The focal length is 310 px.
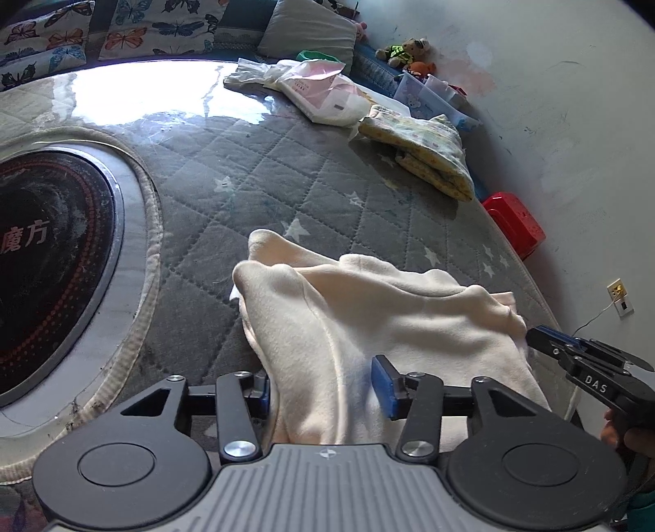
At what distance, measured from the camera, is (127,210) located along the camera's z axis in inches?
7.32

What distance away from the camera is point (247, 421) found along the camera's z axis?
0.237ft

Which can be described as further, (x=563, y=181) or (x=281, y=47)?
(x=281, y=47)

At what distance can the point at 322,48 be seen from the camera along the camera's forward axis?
54.59 inches

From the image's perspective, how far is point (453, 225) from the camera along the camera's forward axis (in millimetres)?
360

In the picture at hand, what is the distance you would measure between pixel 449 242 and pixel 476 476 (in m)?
0.319

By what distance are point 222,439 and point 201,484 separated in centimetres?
1.6

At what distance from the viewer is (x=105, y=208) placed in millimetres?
178

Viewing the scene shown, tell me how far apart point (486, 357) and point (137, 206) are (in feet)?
0.962

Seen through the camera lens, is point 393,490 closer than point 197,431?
Yes

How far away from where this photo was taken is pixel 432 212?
0.352 meters

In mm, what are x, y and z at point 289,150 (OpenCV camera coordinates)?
(-43, -145, 299)

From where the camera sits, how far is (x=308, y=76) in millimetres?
345

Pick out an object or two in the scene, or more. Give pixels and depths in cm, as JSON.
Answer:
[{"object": "folded yellow blanket", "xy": [426, 152], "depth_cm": 36.6}, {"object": "pink-and-white packet", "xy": [324, 94], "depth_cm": 32.3}, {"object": "garment", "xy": [381, 319], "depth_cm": 19.2}, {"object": "grey quilted table cover", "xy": [262, 192], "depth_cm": 24.7}]

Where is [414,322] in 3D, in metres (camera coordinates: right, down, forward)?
(0.058, 0.024, 0.201)

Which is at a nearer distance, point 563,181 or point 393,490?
point 393,490

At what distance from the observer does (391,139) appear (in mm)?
369

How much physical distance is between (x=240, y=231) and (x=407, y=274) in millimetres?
136
